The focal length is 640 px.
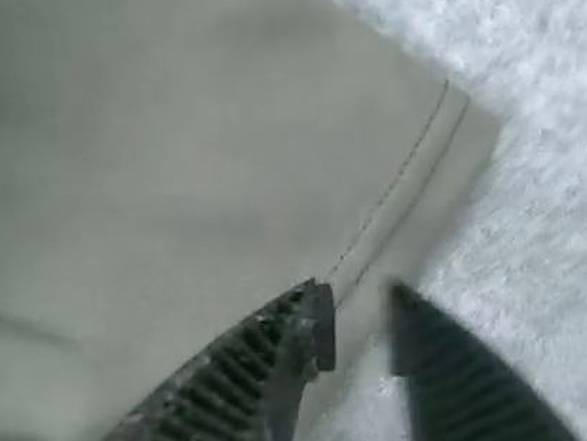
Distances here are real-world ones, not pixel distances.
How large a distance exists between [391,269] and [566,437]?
101 millimetres

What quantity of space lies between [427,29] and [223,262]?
8.4 cm

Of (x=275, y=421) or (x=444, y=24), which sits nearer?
(x=275, y=421)

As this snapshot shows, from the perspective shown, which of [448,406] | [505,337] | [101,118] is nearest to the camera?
[448,406]

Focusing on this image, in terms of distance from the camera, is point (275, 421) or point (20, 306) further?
point (20, 306)

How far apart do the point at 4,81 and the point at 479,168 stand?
127 millimetres

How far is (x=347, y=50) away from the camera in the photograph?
0.170 m

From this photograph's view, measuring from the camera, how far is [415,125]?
0.578 ft

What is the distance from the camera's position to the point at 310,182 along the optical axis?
0.173m

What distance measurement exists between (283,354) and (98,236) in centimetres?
8.2

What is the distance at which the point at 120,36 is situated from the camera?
0.542ft

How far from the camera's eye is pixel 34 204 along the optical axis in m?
0.173

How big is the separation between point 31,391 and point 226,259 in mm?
67

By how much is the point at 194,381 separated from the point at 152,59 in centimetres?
9.2

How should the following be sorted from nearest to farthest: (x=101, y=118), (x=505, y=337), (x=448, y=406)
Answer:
(x=448, y=406) < (x=101, y=118) < (x=505, y=337)

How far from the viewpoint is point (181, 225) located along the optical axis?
0.174 meters

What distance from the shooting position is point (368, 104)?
17.3 cm

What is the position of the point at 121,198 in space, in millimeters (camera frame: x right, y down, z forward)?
(-44, -6, 172)

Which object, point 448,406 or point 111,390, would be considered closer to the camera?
point 448,406

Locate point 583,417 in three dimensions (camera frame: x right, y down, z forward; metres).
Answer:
(0.096, 0.065, 0.207)

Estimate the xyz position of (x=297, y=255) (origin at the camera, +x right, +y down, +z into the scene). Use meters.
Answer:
(0.001, 0.010, 0.177)

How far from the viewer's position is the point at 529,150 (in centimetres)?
18.3

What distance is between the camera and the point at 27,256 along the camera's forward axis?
0.177 m
